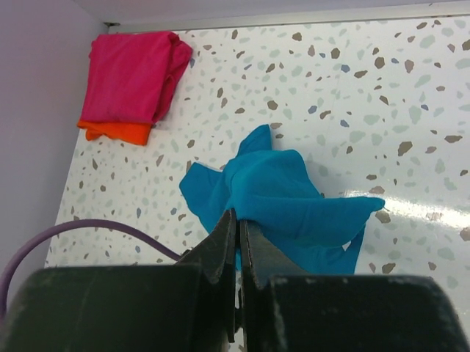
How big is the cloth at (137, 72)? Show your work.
Real size: about 22.4 cm
Endpoints: (125, 140), (144, 34)
Size in the image = sqrt((144 - 125)^2 + (140 - 34)^2) = 108 px
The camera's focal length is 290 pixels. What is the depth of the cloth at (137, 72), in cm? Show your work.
Depth = focal length * real size / size in the image = 290 * 22.4 / 108 = 60.1 cm
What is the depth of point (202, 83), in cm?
57.2
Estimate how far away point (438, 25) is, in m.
0.410
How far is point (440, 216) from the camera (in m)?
0.377
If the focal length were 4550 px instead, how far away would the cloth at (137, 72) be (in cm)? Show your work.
Depth = focal length * real size / size in the image = 4550 * 22.4 / 108 = 943.7 cm
